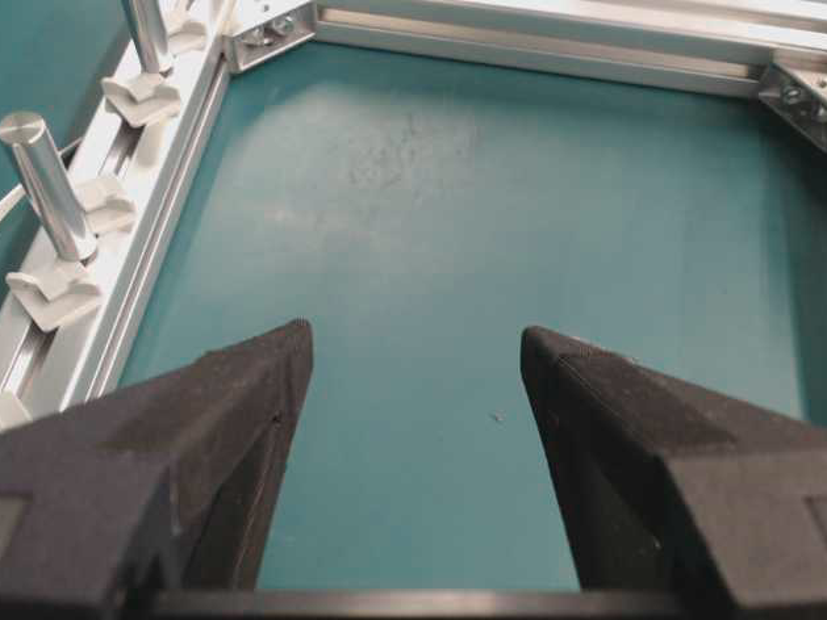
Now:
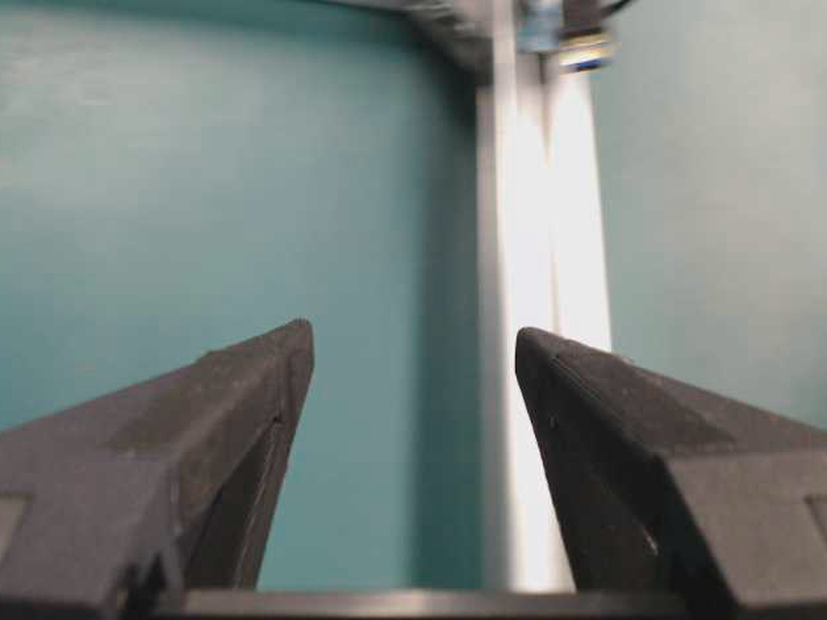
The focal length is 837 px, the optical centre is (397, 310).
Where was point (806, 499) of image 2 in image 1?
on the gripper
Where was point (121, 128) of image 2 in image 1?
[501, 203]
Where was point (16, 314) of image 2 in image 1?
[423, 369]
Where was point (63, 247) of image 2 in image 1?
[459, 310]
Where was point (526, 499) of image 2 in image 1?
out of view
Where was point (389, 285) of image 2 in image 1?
[768, 361]
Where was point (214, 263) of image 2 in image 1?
[597, 331]
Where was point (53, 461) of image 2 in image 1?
on the gripper
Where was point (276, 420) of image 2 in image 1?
on the gripper
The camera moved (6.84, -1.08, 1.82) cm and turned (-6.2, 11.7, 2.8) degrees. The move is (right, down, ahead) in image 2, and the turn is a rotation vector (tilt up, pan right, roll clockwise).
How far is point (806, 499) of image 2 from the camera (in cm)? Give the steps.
Same point in image 1: it moves with the camera, so can't triangulate
Depth ≈ 8.5 cm
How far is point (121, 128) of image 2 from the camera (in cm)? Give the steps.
Same point in image 1: (501, 203)
Lens distortion: small
Corrected for the turn = (501, 203) rotated by (6.2, -11.7, -2.8) degrees = (322, 109)
Shift in x = 322 - 121 = 201 px
Pixels from centre = 322 - 397 = -75 px
Depth = (focal length · move right - pixels from centre · move ahead) / shift = (837 · 6.84 - (-75) · 1.82) / 201 = (5725.08 - (-136.5)) / 201 = 5861.58 / 201 = 29.2 cm
